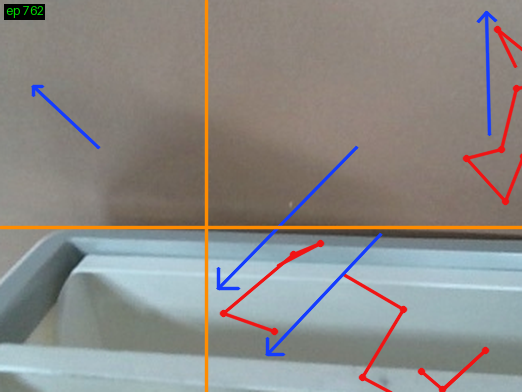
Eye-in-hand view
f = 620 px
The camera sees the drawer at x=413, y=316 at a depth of 9.3 inches.
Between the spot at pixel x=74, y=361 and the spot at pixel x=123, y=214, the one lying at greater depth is the spot at pixel x=123, y=214.
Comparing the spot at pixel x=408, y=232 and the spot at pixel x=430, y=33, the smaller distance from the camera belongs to the spot at pixel x=430, y=33.
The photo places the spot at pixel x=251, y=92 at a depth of 9.4 inches.
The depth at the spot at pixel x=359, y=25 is 8.6 inches.
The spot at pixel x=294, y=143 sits 9.6 inches from the camera.
